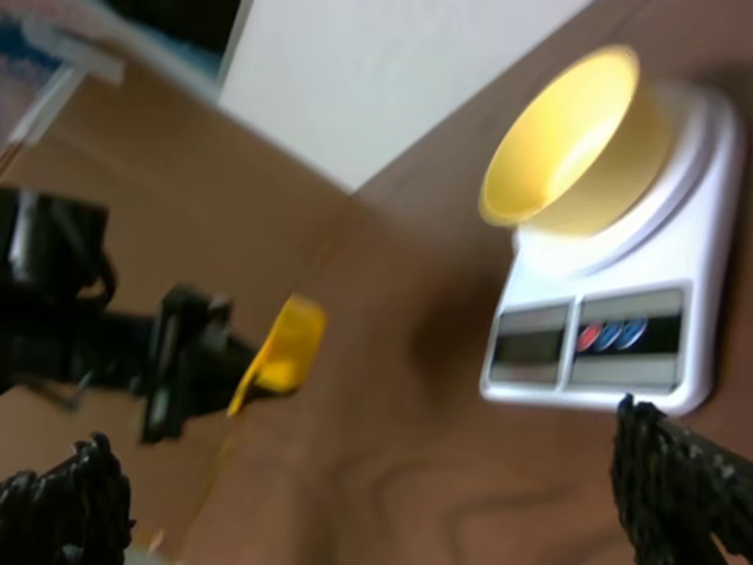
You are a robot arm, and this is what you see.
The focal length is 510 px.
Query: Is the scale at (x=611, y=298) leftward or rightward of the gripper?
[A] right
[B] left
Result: A
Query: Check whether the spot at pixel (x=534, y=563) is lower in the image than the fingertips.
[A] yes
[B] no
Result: A
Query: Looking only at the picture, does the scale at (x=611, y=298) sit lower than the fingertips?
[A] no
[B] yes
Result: A
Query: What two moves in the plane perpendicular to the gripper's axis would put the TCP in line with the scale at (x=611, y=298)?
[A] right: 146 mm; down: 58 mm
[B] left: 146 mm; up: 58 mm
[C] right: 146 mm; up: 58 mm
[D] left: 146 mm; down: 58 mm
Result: A
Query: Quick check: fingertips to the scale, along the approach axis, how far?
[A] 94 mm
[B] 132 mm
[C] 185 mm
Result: C
